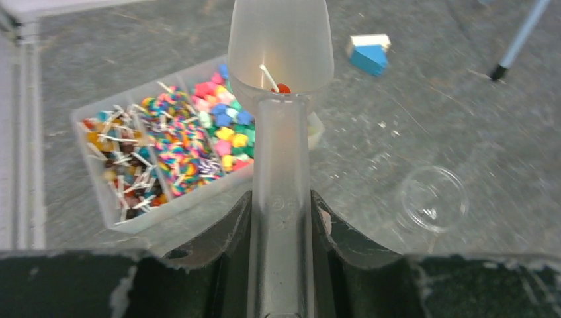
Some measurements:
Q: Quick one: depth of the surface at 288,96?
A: about 14.3 cm
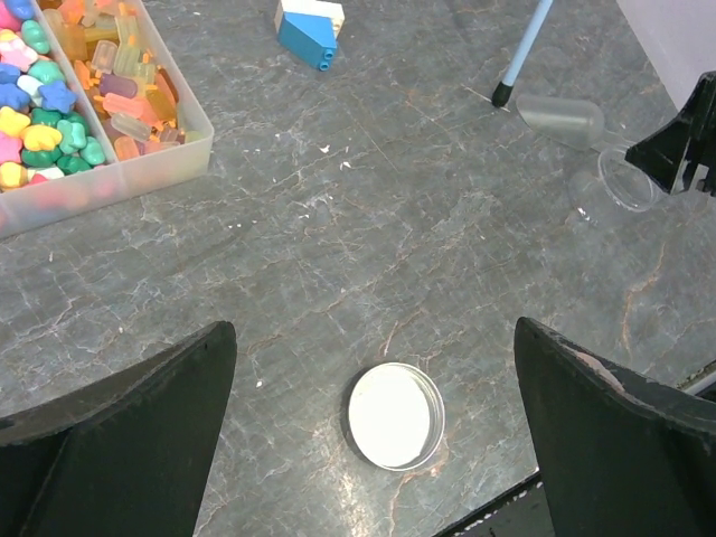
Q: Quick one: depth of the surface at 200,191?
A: about 40.9 cm
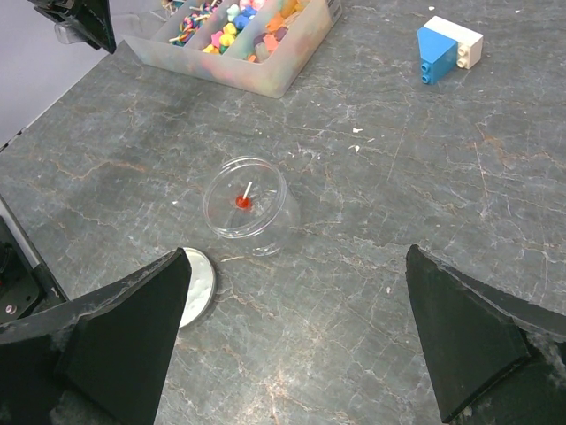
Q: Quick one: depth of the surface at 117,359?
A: about 9.3 cm
